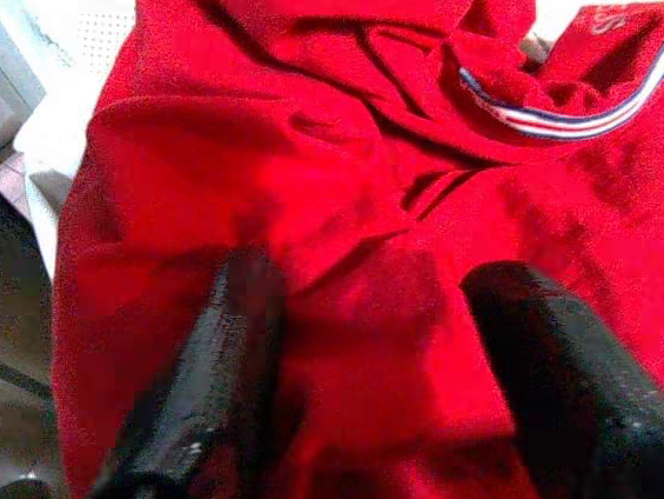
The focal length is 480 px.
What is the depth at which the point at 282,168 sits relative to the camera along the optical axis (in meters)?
0.10

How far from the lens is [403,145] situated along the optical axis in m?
0.12

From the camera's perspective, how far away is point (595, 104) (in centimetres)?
11.9

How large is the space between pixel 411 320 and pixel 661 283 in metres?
0.07

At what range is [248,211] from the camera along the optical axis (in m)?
0.10

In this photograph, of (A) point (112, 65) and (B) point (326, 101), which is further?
(A) point (112, 65)

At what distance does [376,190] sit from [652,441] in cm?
7.1

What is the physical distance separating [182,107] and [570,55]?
104 millimetres

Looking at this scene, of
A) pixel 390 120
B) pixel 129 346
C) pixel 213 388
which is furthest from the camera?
pixel 390 120

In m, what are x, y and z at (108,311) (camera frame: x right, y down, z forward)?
(-0.046, 0.013, 0.097)

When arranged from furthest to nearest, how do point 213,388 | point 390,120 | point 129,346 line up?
1. point 390,120
2. point 129,346
3. point 213,388

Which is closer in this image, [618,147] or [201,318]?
[201,318]

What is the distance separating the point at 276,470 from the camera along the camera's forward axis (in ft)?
0.23

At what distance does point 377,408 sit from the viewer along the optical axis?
0.07 meters

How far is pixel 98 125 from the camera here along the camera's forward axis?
0.10 metres

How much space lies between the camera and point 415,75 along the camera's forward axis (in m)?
0.11

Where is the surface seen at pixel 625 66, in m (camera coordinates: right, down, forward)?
(0.078, -0.049, 0.124)

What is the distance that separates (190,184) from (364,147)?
0.135 feet

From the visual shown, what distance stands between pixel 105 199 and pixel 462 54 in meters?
0.09

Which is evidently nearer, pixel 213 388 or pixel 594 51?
pixel 213 388

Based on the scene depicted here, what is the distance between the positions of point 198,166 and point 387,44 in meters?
0.05

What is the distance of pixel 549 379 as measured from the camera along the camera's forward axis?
0.07m

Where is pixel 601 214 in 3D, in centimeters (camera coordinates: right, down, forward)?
(6.8, -0.9, 11.8)
